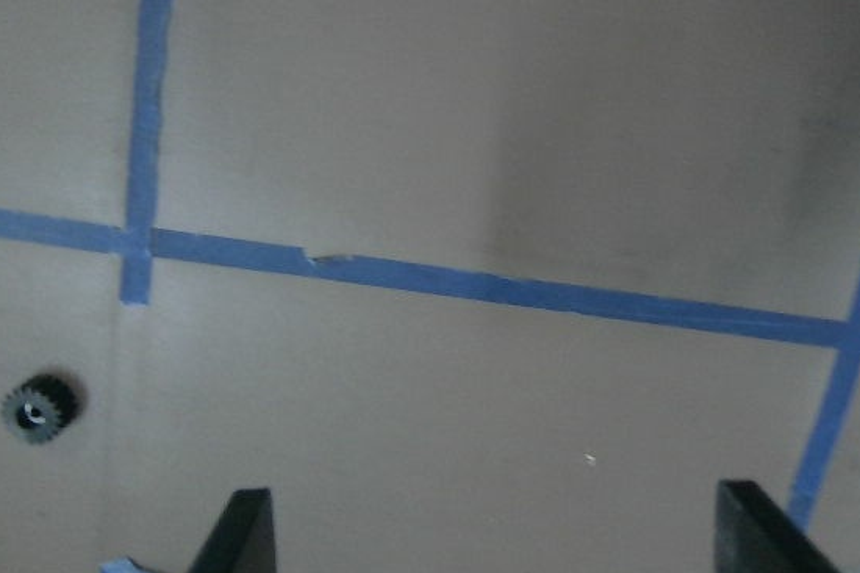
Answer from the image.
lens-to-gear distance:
24.7 centimetres
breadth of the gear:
2.5 centimetres
